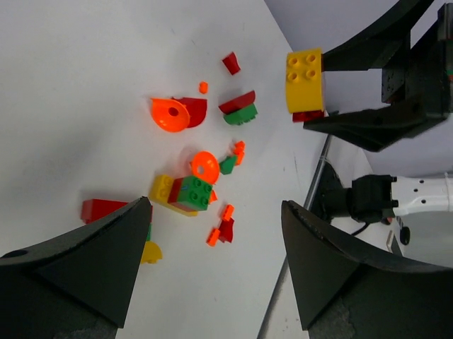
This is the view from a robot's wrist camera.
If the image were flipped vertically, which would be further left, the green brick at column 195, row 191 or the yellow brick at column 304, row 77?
The green brick

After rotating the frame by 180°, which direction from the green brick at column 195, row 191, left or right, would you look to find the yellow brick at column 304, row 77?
Left

